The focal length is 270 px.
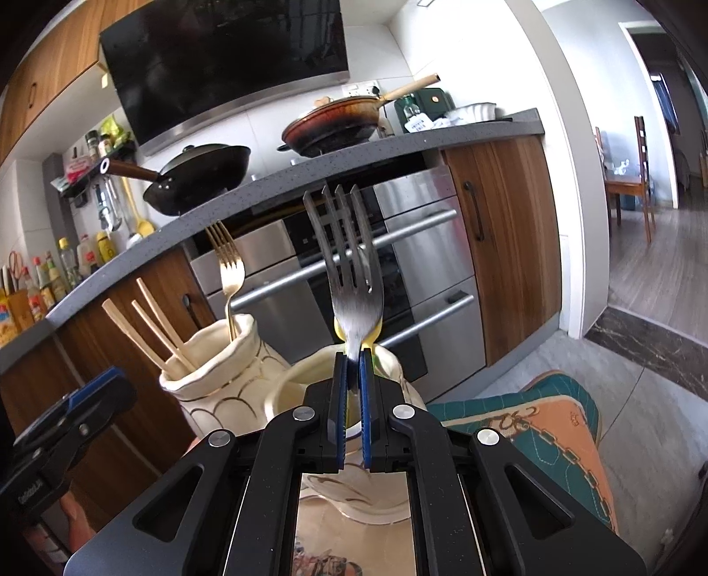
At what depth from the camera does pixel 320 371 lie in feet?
0.56

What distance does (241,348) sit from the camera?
0.482 ft

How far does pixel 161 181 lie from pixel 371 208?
52.4 centimetres

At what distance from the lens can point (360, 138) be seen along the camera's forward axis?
0.70m

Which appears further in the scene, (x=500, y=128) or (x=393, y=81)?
(x=393, y=81)

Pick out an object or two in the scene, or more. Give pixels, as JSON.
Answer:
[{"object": "steel fork", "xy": [349, 265]}]

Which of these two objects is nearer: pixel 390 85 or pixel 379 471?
pixel 379 471

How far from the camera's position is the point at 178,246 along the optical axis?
1.428ft

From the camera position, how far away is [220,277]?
1.559ft

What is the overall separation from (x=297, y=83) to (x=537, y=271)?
1113 millimetres

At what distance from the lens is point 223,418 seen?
13.6 centimetres

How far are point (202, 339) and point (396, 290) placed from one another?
18.07 inches

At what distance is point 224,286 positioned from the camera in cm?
19.7

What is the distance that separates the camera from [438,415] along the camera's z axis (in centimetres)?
22.5

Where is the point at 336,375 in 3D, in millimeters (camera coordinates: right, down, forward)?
(-7, 31, 100)

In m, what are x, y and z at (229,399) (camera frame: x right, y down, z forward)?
(-0.073, 0.062, 0.138)

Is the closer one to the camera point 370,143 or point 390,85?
point 370,143

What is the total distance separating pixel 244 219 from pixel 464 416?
21.94 inches
